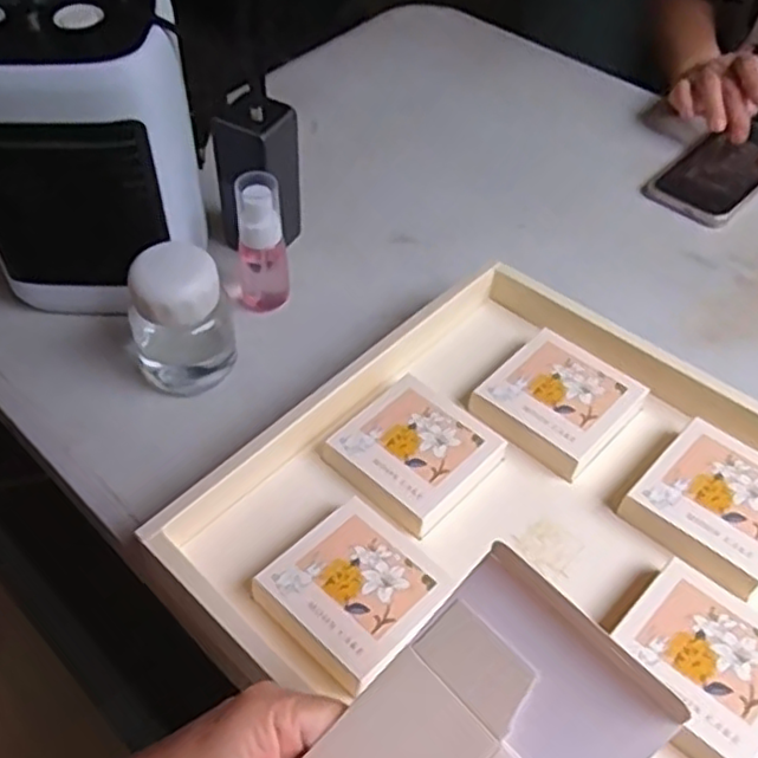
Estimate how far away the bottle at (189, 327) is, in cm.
56.2
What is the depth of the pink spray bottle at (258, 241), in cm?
60.5
